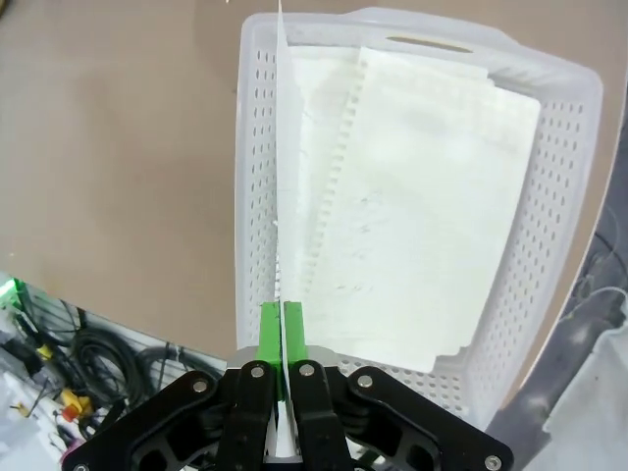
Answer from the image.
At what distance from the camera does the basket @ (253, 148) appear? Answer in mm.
About 213 millimeters.

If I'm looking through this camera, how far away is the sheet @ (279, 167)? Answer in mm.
About 241 millimeters.

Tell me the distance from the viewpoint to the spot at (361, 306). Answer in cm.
About 30.2 centimeters.

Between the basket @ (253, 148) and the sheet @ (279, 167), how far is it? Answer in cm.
About 3.1 centimeters.

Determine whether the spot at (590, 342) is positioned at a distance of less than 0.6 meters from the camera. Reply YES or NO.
NO.

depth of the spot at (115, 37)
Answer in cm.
About 25.8 centimeters.

